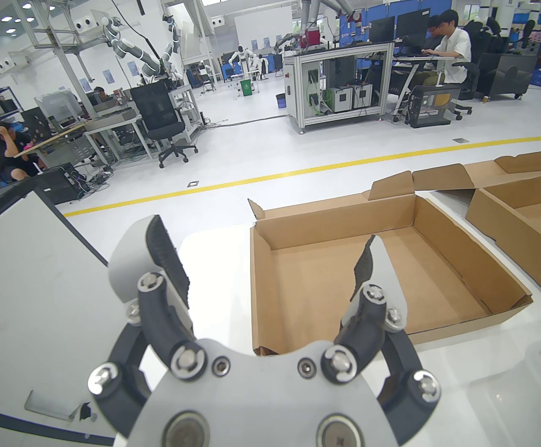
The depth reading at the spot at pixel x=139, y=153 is 3.58 m.
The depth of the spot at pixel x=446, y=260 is 0.32 m.
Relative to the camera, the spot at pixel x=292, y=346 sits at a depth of 0.27 m.
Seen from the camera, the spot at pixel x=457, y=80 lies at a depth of 2.39 m.
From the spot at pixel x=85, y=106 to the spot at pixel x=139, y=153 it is 1.11 m.
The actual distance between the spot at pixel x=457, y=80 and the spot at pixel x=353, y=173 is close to 2.24 m.
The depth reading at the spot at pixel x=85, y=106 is 3.18 m.
